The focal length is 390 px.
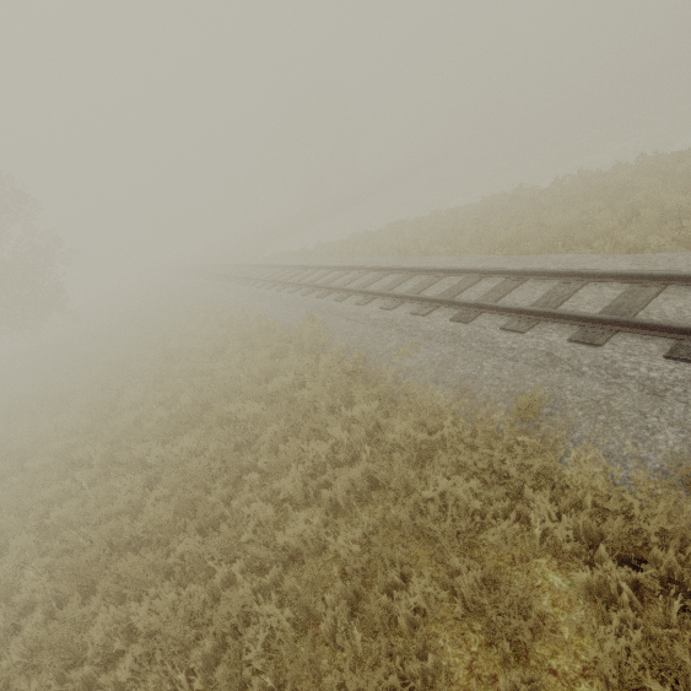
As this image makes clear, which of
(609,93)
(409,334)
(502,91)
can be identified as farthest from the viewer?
(502,91)

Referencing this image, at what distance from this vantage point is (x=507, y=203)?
16.8 meters

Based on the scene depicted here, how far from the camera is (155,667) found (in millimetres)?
4208

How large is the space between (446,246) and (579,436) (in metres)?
11.2

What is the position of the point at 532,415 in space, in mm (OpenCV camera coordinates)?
(2324, 863, 4861)

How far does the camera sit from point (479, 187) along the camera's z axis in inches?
1095

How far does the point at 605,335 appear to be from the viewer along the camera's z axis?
5599mm

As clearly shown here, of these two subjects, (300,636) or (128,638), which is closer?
(300,636)

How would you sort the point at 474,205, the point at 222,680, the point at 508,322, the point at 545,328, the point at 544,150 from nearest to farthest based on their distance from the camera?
the point at 222,680
the point at 545,328
the point at 508,322
the point at 474,205
the point at 544,150

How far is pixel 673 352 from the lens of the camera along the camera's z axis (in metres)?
4.81

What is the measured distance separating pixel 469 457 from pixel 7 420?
1602cm

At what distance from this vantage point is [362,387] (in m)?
7.23

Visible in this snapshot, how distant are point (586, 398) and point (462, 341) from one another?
2552 mm

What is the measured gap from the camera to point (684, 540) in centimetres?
358

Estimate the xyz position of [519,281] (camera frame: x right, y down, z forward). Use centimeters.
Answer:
(372, -137, 827)

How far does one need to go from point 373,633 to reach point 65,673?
3.57 metres

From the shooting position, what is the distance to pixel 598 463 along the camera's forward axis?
4315 mm

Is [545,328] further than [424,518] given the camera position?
Yes

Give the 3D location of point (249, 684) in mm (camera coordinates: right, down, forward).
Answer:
(-937, 3324, 3952)

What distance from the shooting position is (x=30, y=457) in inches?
425

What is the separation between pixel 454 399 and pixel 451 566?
2.58 meters

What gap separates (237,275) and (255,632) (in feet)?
64.8

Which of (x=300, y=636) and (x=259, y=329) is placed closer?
(x=300, y=636)
